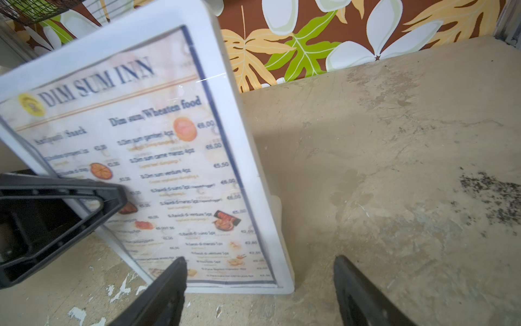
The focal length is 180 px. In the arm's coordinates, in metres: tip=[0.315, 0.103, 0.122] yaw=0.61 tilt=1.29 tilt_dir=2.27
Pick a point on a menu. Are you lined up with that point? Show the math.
Menu: pixel (123, 124)
Spot straight below the gripper: (296, 312)
Error right in the picture ≈ -0.068 m
Error up in the picture ≈ 0.062 m
Picture right, in the arm's axes = (cos(yaw), sin(yaw)) = (cos(0.61), sin(0.61)) = (0.820, 0.573)
Picture up, in the arm's axes = (-sin(yaw), cos(yaw)) = (-0.573, 0.820)
Move = error right × picture right + error up × picture up = -0.068 × (0.820, 0.573) + 0.062 × (-0.573, 0.820) = (-0.091, 0.012) m
New position = tip + move = (0.315, 0.103) + (-0.091, 0.012) = (0.224, 0.115) m
Distance to move = √((-0.091)² + 0.012²) = 0.092 m
Lined up (within 0.02 m)? 0.092 ≥ 0.02, so no
